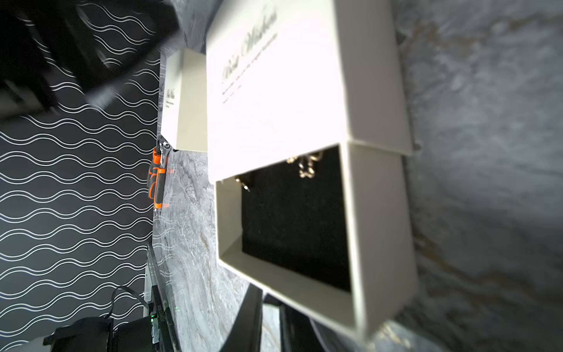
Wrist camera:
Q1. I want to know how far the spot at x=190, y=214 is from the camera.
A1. 9.9 inches from the camera.

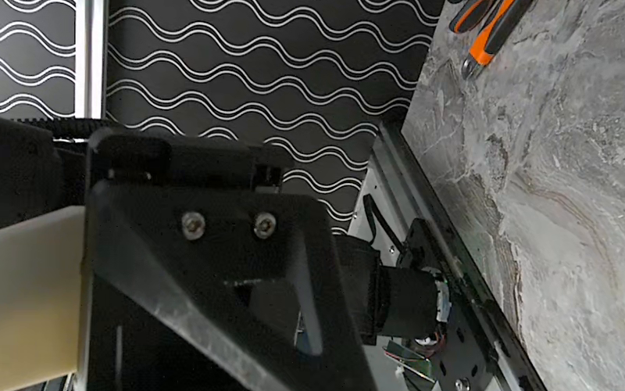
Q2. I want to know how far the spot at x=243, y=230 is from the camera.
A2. 6.0 inches from the camera.

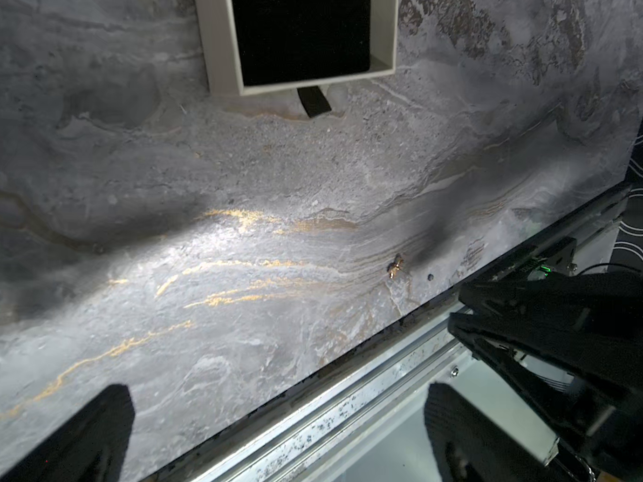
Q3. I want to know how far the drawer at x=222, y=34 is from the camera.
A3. 3.8 inches from the camera.

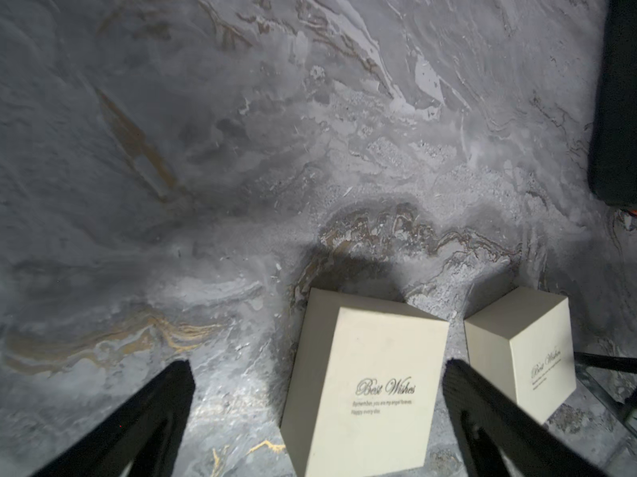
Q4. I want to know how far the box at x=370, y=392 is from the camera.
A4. 5.5 inches from the camera.

